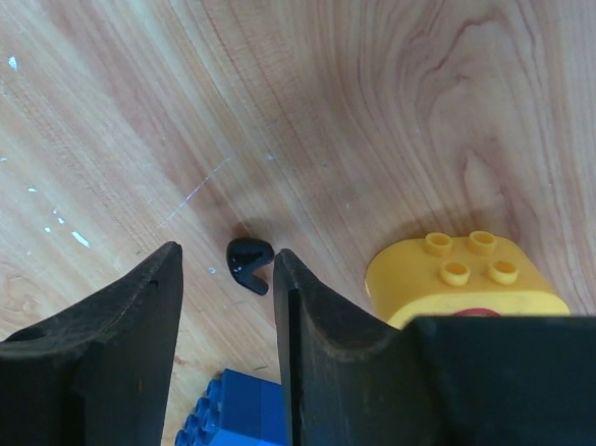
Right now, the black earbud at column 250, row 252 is 2.1 cm from the gripper tips.
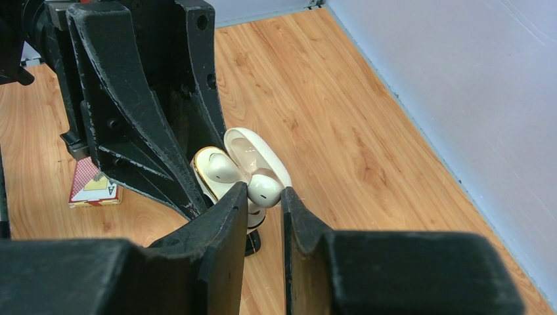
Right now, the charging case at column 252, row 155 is 2.0 cm from the gripper tips.
